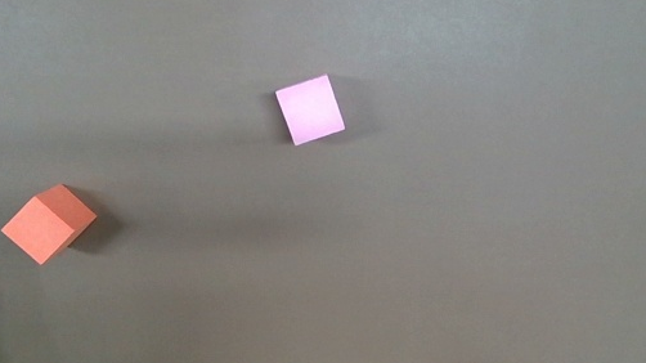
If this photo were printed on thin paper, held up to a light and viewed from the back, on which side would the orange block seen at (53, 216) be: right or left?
Right.
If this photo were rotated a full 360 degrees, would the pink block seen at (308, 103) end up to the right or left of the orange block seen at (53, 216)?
Right.
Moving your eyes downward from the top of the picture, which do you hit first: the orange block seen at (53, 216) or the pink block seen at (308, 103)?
The pink block.
